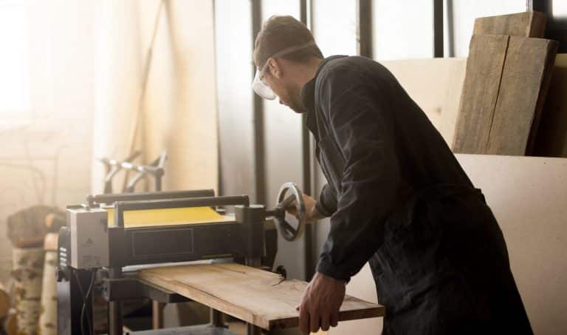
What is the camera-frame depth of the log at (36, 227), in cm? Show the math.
Edges: (6, 222), (65, 222)
Actual size parallel to the image plane ≈ 39.0 cm
Size in the image = 65 − 6 = 59 px
Focal length ≈ 810 px
Distance from the camera = focal length × actual size / size in the image = 810 × 39.0 / 59 = 535.4 cm
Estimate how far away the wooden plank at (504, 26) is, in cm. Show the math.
Edges: (474, 21), (546, 24)
Actual size parallel to the image plane ≈ 23.2 cm
Size in the image = √((546 − 474)² + (24 − 21)²) = 72 px
Distance from the camera = focal length × actual size / size in the image = 810 × 23.2 / 72 = 261.0 cm
